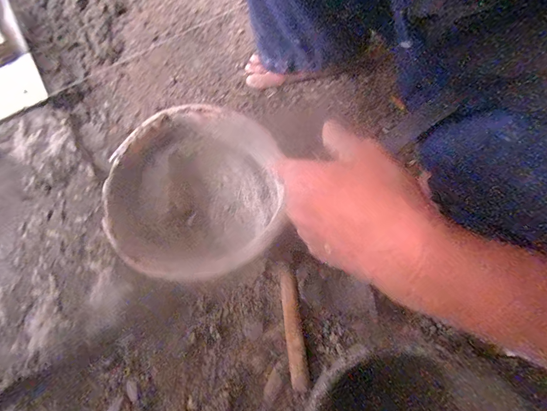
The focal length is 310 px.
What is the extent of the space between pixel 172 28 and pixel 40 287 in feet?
1.821

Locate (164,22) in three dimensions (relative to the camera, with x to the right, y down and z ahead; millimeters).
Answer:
(-234, -387, 635)

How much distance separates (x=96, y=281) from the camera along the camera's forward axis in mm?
469

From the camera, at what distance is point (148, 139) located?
1.394 ft

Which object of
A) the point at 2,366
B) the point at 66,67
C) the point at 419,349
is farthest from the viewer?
the point at 66,67

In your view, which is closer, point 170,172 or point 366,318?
point 170,172

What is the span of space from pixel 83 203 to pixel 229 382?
1.256ft

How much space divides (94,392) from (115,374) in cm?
4.0

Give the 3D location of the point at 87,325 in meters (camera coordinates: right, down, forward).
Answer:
(-0.292, 0.188, 0.459)

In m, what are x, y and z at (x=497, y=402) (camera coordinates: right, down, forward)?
(0.195, 0.173, 0.282)

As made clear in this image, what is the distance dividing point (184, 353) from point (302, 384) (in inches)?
7.81

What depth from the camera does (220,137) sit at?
468mm

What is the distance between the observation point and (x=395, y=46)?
0.379 m

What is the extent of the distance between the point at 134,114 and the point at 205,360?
0.470m

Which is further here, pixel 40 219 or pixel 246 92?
pixel 246 92

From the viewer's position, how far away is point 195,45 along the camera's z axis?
0.628 meters

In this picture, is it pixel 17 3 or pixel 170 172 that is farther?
pixel 17 3

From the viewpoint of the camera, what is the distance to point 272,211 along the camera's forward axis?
0.436 m

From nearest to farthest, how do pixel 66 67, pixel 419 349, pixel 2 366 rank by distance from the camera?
1. pixel 419 349
2. pixel 2 366
3. pixel 66 67

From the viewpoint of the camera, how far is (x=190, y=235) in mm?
468

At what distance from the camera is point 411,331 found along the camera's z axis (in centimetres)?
37.6

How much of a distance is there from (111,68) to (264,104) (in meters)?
0.321

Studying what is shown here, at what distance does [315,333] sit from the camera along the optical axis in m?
0.526
